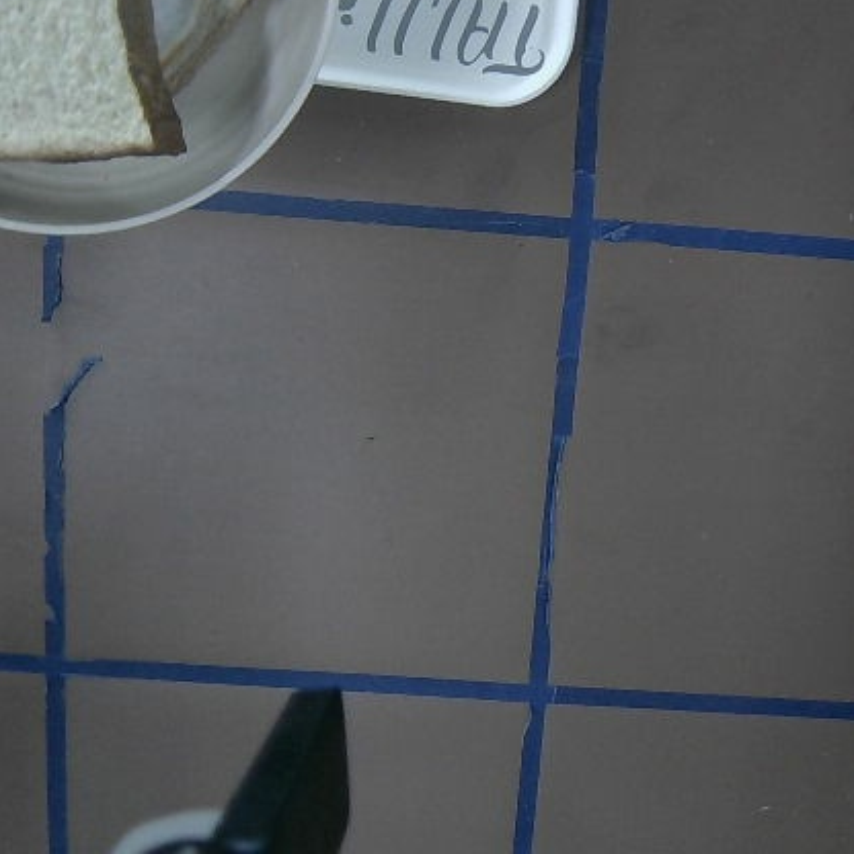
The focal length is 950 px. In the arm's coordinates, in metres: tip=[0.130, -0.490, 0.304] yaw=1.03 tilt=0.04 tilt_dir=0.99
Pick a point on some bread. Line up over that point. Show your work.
Bread: pixel (27, 44)
Spot straight below the gripper: (562, 409)
Gap right in the picture ≈ -0.164 m
Gap up in the picture ≈ 0.143 m
Picture right, in the arm's axes = (cos(yaw), sin(yaw)) = (cos(1.03), sin(1.03)) = (0.515, 0.857)
Picture up, in the arm's axes = (-sin(yaw), cos(yaw)) = (-0.857, 0.515)
Move = gap right × picture right + gap up × picture up = -0.164 × (0.515, 0.857) + 0.143 × (-0.857, 0.515) = (-0.207, -0.067) m
Goal = tip + move = (0.130, -0.490) + (-0.207, -0.067) = (-0.077, -0.557) m
Distance to move = √((-0.207)² + (-0.067)²) = 0.218 m
Lined up already (within 0.02 m)? 0.218 ≥ 0.02, so no
